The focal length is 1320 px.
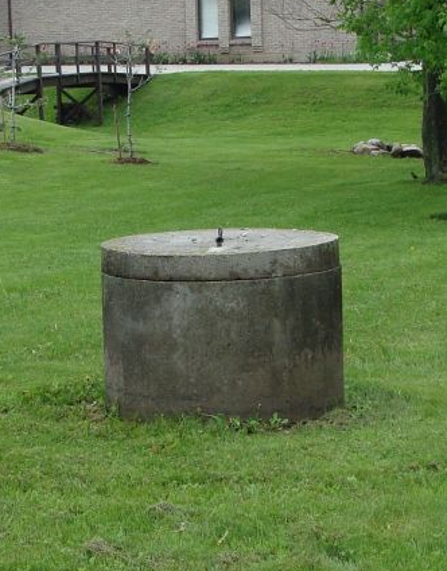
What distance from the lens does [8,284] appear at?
12286 millimetres

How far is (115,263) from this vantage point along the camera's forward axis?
23.7 ft

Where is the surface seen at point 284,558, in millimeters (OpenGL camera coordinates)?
(234, -1049, -5194)

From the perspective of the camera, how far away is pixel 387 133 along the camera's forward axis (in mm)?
32437

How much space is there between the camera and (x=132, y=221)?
56.4ft

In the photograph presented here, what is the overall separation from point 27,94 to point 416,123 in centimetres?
1193

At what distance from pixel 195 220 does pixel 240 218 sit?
23.1 inches

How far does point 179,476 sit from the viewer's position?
6.29m

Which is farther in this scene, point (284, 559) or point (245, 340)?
point (245, 340)

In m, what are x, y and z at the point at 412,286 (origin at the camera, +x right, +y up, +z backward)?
(1.73, 0.00, -12.21)

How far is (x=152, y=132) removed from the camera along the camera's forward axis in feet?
117

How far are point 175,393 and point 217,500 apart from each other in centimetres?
128

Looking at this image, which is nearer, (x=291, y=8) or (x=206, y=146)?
(x=206, y=146)

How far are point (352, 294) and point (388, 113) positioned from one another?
24596mm

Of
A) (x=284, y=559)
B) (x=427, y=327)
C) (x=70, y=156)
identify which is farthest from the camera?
(x=70, y=156)

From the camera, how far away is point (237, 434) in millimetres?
6927

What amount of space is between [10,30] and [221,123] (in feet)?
47.5

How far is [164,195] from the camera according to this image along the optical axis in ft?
65.5

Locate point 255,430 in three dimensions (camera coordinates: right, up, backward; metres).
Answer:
(0.16, -0.76, -7.02)

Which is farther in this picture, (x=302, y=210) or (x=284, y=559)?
(x=302, y=210)

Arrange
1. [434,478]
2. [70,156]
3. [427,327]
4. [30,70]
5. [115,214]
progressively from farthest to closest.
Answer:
[30,70] → [70,156] → [115,214] → [427,327] → [434,478]

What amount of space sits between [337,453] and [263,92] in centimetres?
3291

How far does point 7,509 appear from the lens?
5802 millimetres
